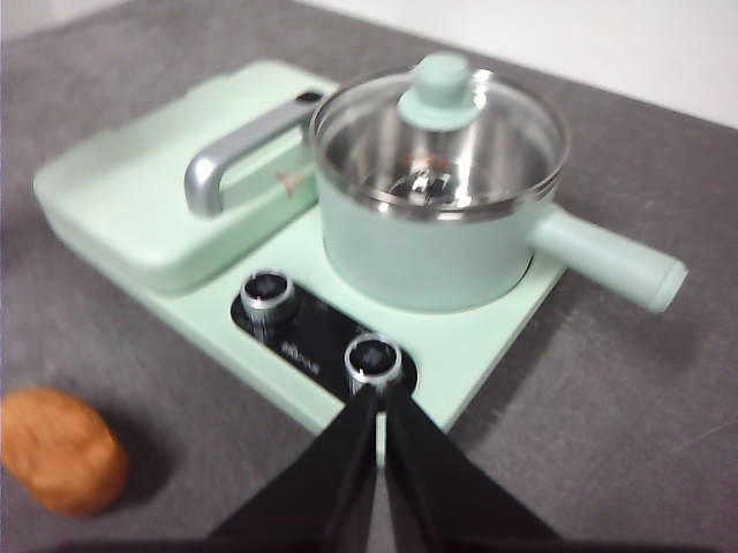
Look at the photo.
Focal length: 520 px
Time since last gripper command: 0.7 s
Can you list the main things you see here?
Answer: Lidded pot, green two-knob cooker, orange-brown lump, gripper
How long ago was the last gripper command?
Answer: 0.7 s
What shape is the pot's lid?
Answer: Round
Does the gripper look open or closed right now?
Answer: Closed
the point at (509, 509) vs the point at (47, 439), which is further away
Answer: the point at (47, 439)
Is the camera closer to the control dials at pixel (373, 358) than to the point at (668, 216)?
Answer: yep
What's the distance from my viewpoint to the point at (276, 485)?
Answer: roughly 0.079 m
